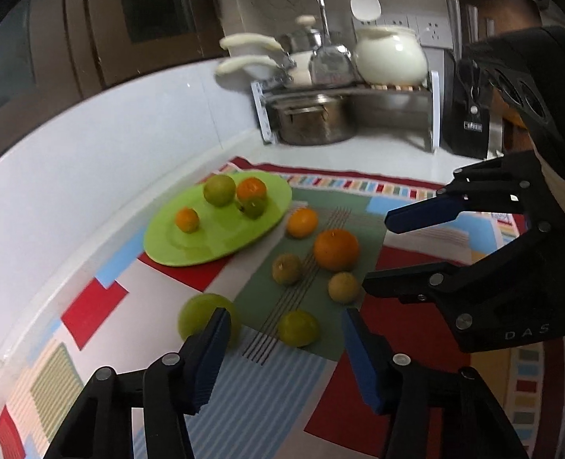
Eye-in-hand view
- The surface at (187, 370) nearer to the lens than the surface at (320, 73)? (yes/no)
= Yes.
- What's the 3D distance the surface at (441, 117) to the surface at (187, 370)? Answer in inches.
= 24.7
- What is the depth value of the surface at (395, 263)? Answer in inches.
= 8.4
